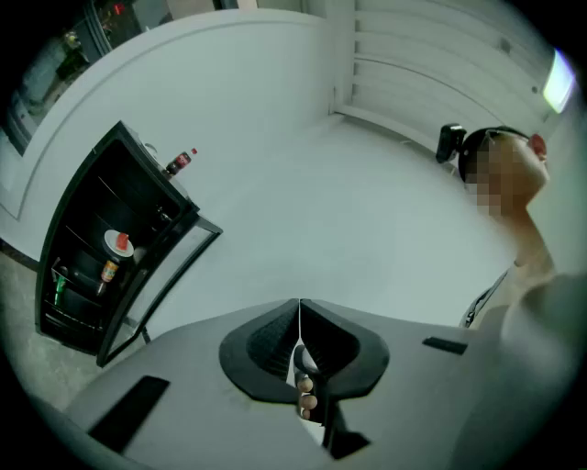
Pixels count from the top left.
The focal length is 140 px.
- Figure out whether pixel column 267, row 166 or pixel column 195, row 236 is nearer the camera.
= pixel column 195, row 236
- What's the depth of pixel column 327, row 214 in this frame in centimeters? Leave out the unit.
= 80.1
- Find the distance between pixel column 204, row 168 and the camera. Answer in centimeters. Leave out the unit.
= 73.7
